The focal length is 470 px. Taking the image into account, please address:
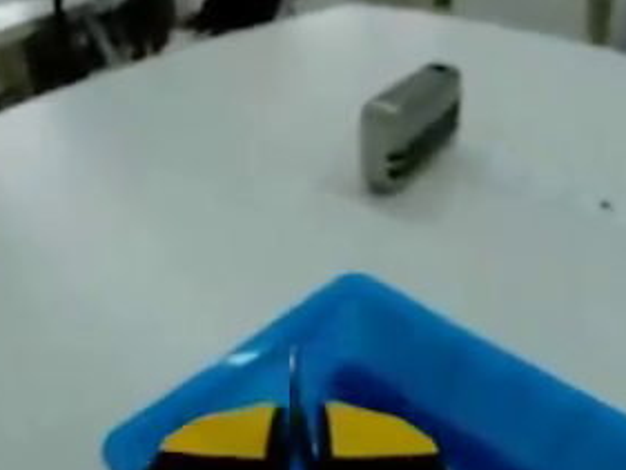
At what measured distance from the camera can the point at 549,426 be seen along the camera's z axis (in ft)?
0.477

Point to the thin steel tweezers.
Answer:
(290,384)

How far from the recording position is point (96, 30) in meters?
1.837

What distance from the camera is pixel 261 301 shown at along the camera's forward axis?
0.256m

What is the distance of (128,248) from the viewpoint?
0.976 ft

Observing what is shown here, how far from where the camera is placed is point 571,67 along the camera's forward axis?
58.7 centimetres

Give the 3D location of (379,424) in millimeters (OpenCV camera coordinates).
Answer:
(15, 44, 102)

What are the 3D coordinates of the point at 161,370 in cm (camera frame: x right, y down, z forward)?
(-7.4, 6.9, 21.8)

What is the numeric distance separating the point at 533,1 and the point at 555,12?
137 millimetres

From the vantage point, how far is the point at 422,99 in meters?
0.321

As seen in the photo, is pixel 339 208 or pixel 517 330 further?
pixel 339 208

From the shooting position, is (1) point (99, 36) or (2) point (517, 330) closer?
(2) point (517, 330)

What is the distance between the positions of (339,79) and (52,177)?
35.0 cm

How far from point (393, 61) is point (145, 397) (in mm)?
542

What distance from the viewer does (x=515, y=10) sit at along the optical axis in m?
2.149

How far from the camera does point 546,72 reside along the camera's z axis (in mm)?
561

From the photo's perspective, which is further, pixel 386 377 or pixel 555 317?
pixel 555 317

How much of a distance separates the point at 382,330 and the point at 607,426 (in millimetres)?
98
